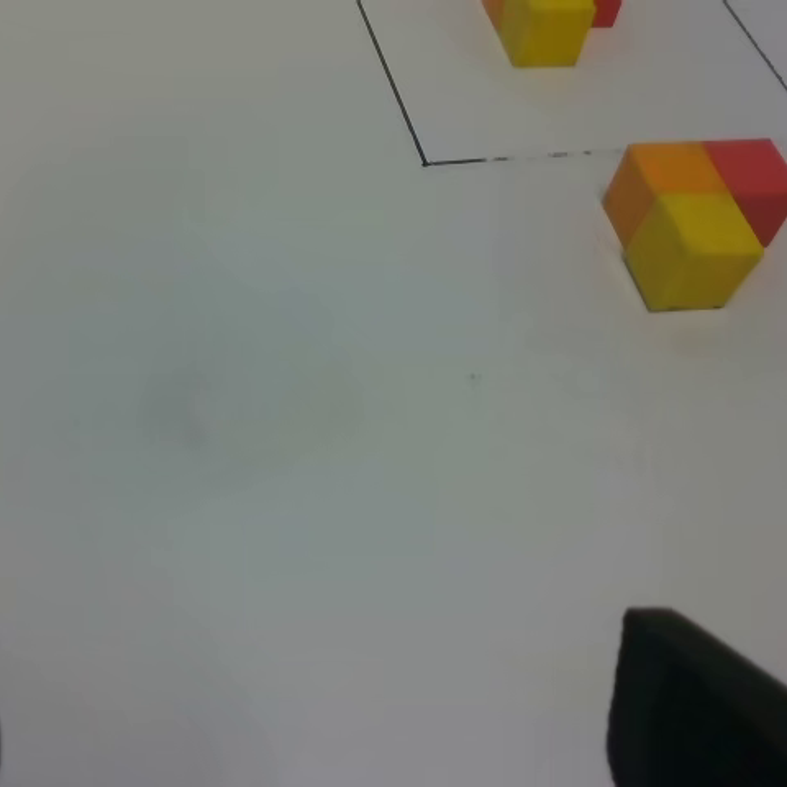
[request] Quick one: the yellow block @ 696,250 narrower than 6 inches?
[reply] Yes.
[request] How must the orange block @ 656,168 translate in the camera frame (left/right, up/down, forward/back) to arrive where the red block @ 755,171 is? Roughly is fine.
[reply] 2 inches to the right; 0 inches down; 0 inches back.
